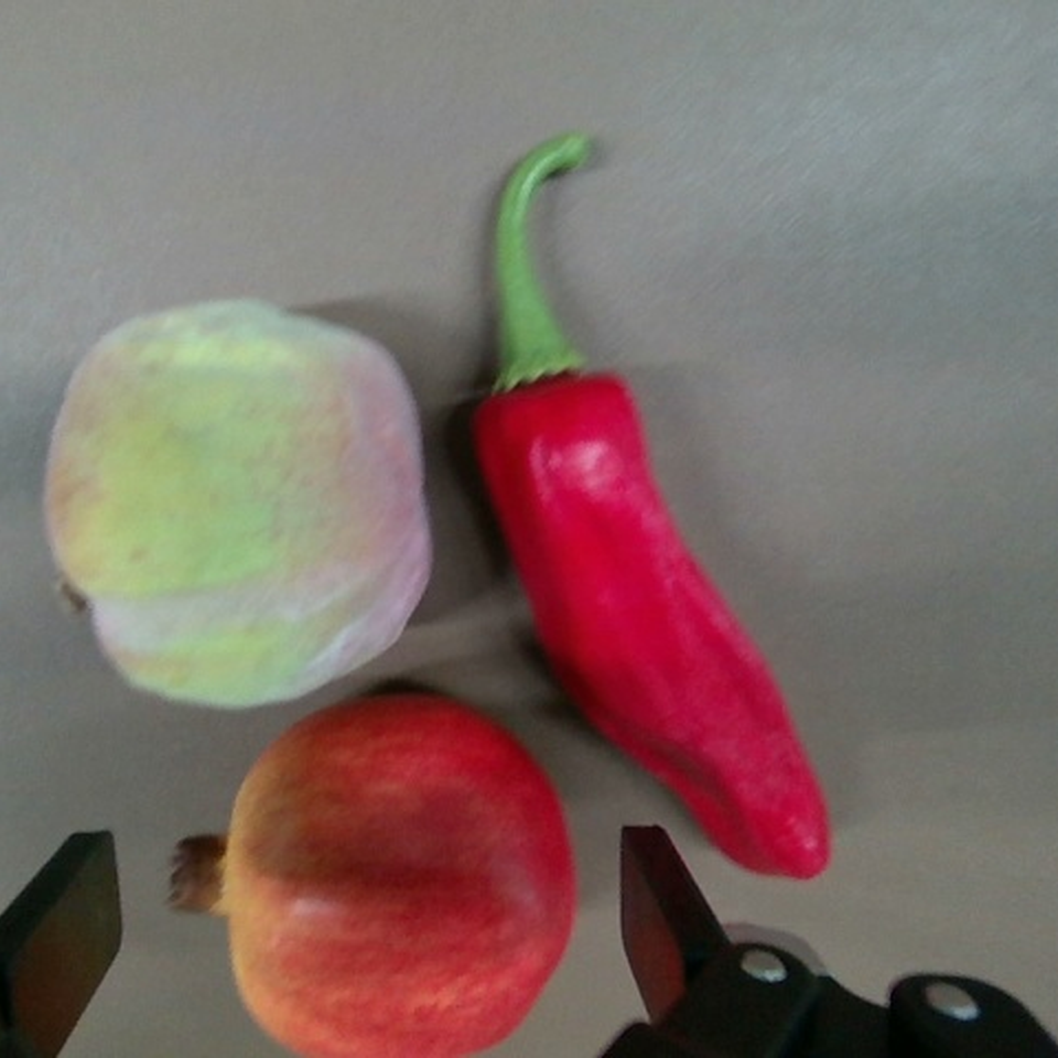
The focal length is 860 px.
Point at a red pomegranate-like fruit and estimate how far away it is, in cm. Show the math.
Position in the image: (393, 880)
Endpoints: (262, 756), (523, 1016)
Size in the image = √((523 - 262)² + (1016 - 756)²) = 368 px
Actual size ≈ 7.4 cm
Distance = focal length × actual size / size in the image = 860 × 7.4 / 368 = 17.3 cm
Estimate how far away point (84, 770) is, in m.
0.224
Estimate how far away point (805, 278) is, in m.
0.176
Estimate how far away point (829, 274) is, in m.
0.176
